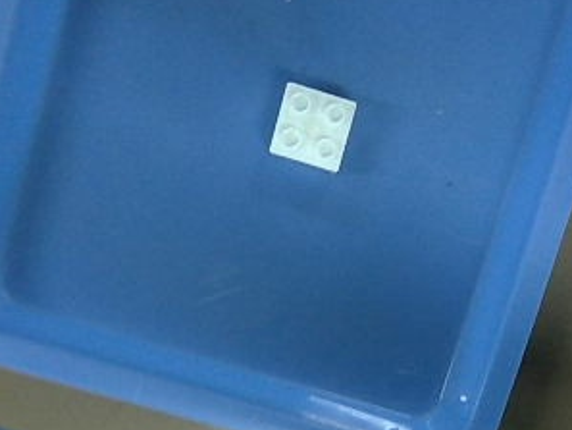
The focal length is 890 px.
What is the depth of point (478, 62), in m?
0.416
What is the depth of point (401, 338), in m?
0.434
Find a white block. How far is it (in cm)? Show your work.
Pixel: (314, 120)
Opposite edges: (302, 163), (323, 90)
Size in pixels = √((323 − 302)² + (163 − 90)²) = 76 px
Physical size ≈ 3.3 cm
Depth = focal length × physical size ÷ size in pixels = 890 × 3.3 ÷ 76 = 38.6 cm
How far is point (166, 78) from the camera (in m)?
0.408
